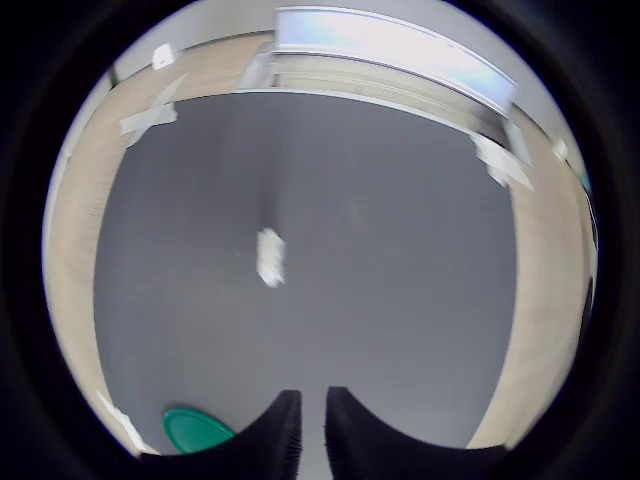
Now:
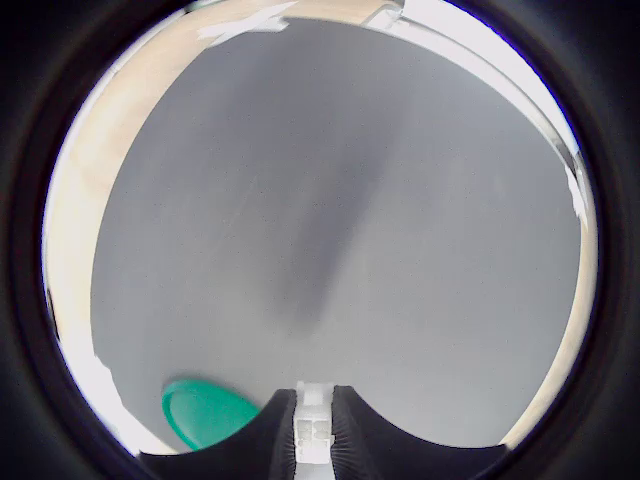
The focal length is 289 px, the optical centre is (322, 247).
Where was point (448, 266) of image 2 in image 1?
[308, 296]
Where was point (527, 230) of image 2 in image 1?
[397, 241]
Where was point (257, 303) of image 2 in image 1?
[192, 344]
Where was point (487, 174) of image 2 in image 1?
[337, 209]
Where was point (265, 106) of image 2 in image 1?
[167, 210]
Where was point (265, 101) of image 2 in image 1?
[167, 206]
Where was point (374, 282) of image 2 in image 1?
[255, 319]
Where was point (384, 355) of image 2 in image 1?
[279, 367]
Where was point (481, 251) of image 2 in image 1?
[338, 277]
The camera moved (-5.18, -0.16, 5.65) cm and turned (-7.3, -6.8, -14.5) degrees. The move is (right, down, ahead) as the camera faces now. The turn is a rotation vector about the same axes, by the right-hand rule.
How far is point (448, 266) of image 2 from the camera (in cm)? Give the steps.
Match in image 1: (308, 296)
Lens distortion: too large to triangulate
Depth ≈ 12.2 cm
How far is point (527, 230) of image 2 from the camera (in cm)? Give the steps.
Match in image 1: (397, 241)
Lens distortion: too large to triangulate
Depth ≈ 12.2 cm
